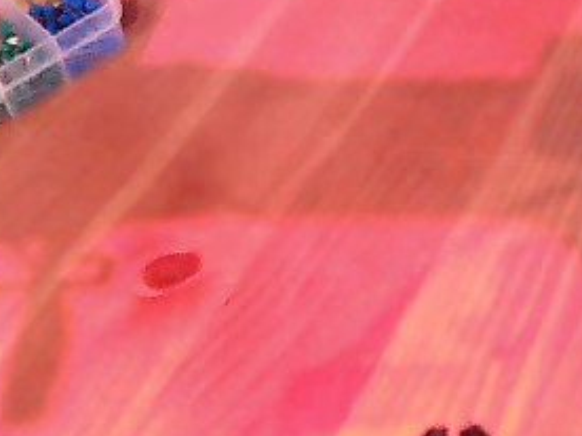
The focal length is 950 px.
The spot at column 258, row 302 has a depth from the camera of 10.4 inches.
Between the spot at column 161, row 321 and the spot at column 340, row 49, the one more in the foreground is the spot at column 161, row 321.
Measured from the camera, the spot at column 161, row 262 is 10.7 inches away.
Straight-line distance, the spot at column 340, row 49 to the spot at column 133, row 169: 3.1 inches.
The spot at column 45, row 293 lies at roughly 10.6 inches from the camera.
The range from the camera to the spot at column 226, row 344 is 10.1 inches.
